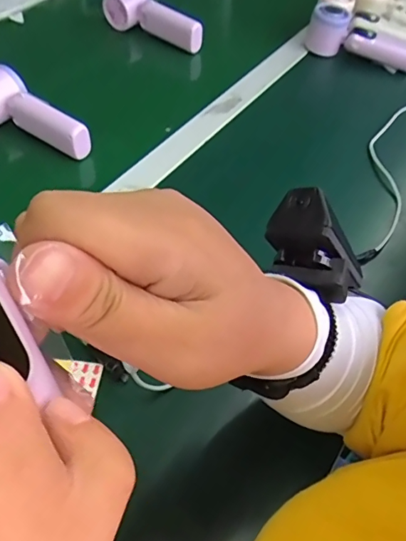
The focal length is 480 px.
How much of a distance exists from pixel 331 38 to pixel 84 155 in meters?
0.444

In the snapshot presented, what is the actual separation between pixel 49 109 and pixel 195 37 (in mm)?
296

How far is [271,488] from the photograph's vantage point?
0.430 meters

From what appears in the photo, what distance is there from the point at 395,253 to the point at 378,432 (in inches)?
9.95

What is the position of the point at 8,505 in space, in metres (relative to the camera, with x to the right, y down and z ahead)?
(-0.042, 0.051, 0.102)

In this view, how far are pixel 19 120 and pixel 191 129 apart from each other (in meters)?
0.215

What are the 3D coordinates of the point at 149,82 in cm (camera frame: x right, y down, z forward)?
(-9.3, -33.1, 86.2)

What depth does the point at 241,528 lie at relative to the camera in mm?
436

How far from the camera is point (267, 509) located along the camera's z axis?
432 mm

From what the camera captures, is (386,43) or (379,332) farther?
(386,43)

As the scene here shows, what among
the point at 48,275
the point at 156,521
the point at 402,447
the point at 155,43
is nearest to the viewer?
the point at 48,275

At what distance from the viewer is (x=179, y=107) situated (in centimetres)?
87.9

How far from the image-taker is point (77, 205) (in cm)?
13.0

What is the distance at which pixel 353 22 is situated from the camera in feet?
2.576

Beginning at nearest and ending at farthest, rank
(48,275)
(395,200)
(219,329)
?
(48,275) < (219,329) < (395,200)

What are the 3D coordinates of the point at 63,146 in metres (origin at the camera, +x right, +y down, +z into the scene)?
(-0.163, -0.143, 0.568)

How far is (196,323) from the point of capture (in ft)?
0.460

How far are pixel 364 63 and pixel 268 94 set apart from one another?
0.190 m

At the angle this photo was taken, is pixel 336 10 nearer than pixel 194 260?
No

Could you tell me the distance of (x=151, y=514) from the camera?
1.464 ft

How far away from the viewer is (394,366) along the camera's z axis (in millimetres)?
269

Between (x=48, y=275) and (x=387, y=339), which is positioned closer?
(x=48, y=275)

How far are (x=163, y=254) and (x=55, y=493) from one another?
6.7 cm
